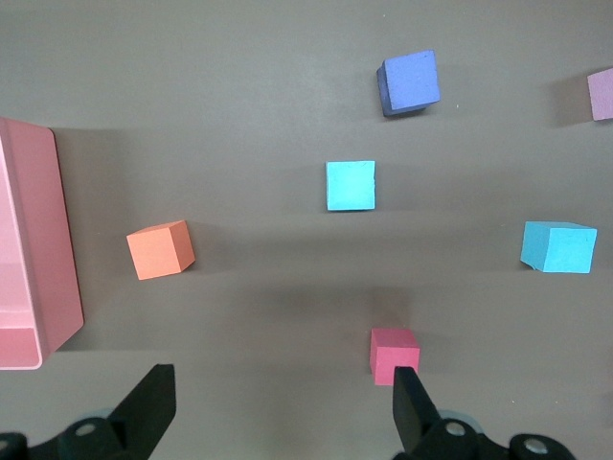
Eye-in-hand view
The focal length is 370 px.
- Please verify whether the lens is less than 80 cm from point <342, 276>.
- Yes.
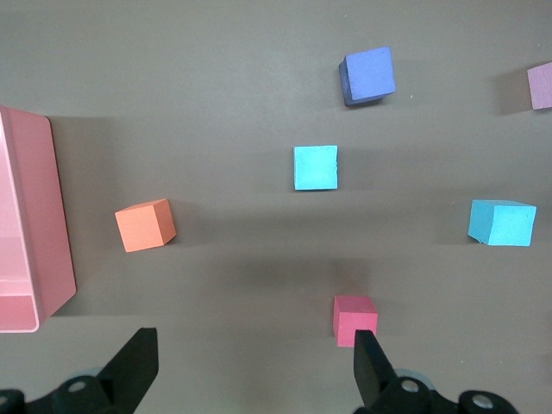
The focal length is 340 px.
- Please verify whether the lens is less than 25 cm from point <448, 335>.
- No.
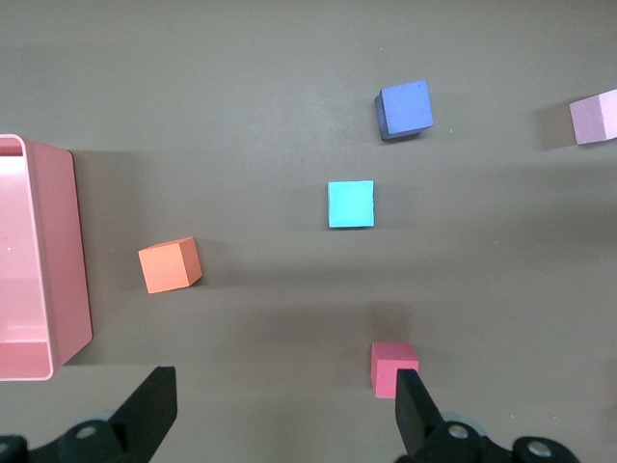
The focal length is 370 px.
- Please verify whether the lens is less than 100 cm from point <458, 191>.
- Yes.
